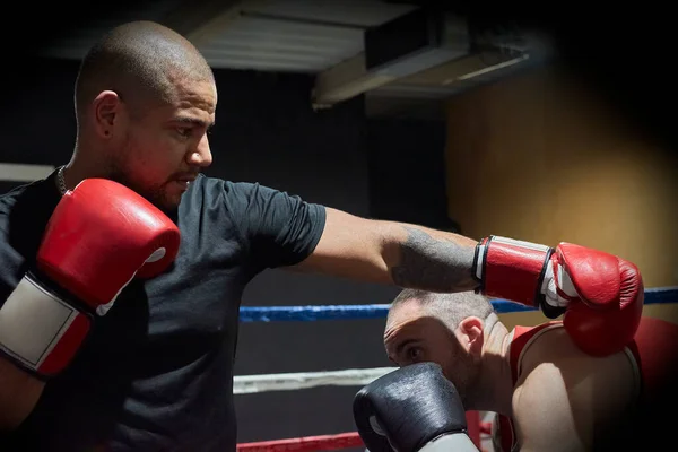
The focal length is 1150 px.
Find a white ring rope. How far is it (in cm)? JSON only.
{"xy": [306, 380], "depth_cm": 286.0}
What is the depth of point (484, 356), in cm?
214.1
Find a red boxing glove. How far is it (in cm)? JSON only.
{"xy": [566, 288], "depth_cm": 193.2}
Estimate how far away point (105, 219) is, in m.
1.755
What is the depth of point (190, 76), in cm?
183.3
